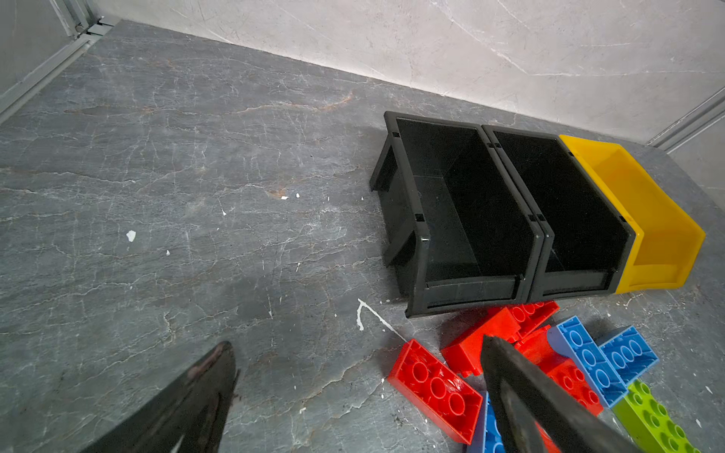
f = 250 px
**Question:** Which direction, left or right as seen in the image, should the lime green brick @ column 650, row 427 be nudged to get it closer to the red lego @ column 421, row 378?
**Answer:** left

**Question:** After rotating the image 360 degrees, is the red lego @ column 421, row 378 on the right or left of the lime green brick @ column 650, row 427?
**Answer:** left

